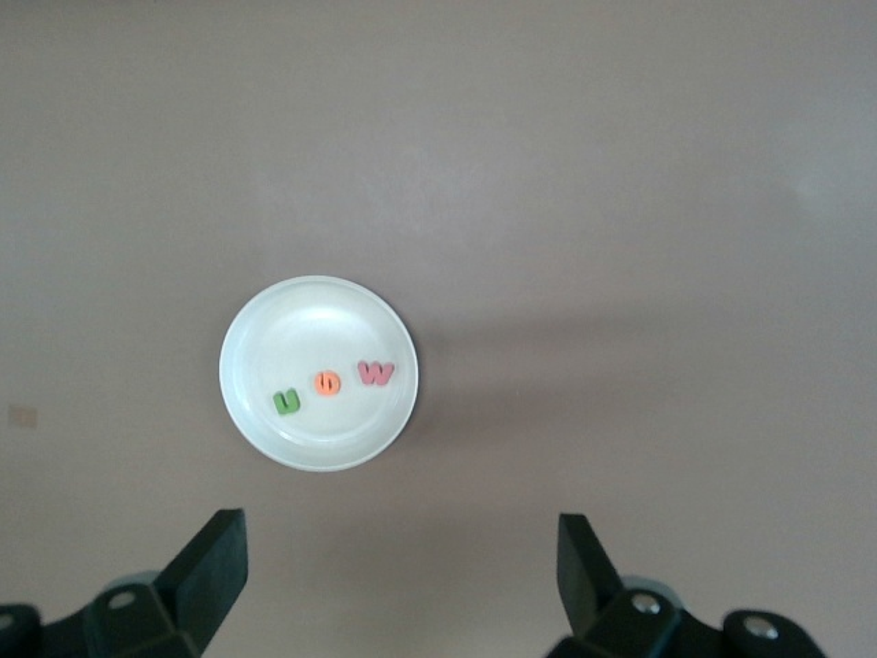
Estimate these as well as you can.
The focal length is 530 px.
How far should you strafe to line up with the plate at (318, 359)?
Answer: 11.3 centimeters left
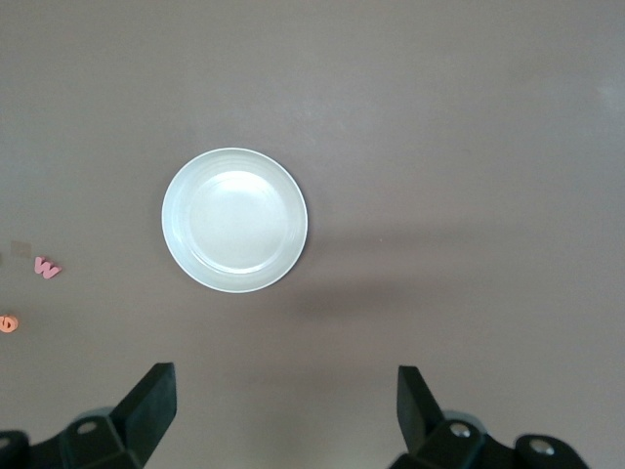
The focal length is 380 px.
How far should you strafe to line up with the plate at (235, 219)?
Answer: 9.7 centimeters left
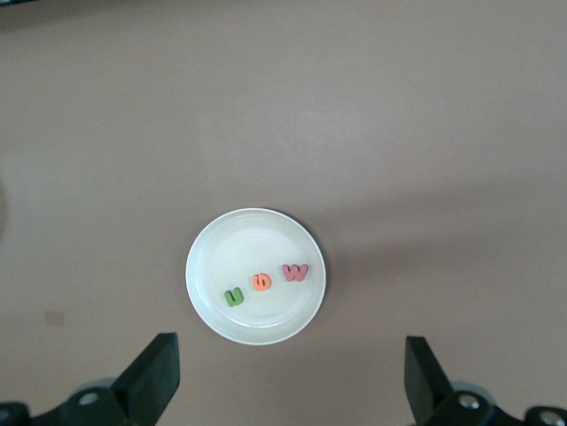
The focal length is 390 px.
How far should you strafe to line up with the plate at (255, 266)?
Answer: 8.1 centimeters left
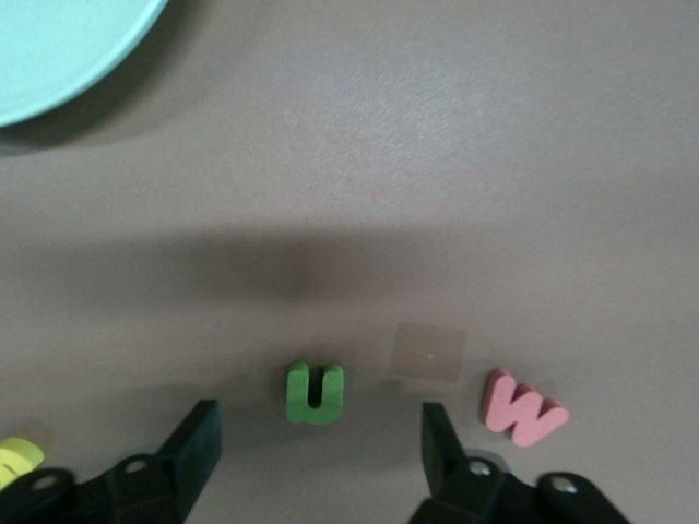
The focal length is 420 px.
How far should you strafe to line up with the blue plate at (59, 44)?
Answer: 9.9 centimeters left
